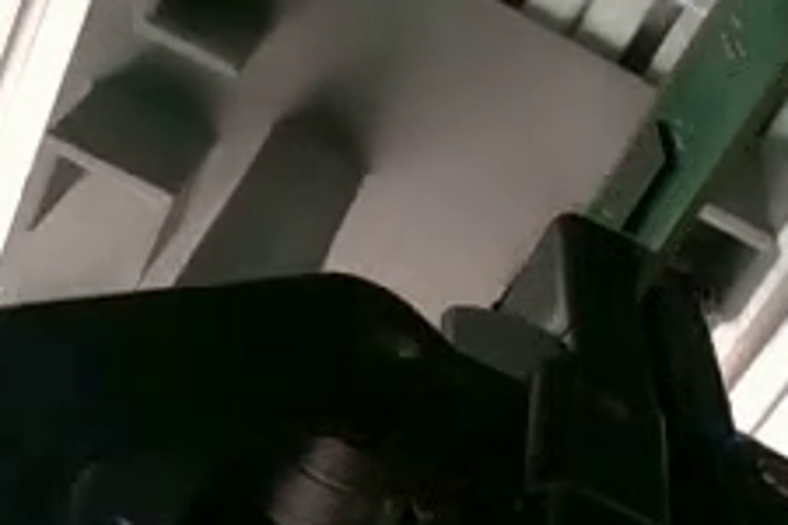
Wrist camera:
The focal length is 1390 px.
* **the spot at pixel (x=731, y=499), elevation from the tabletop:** 28.2 centimeters
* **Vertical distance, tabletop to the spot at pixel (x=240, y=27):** 2.8 centimeters
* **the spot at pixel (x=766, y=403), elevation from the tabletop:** 0.0 centimeters
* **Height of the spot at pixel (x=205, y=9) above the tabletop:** 3.0 centimeters
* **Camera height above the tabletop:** 38.7 centimeters
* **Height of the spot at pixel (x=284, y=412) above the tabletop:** 30.2 centimeters
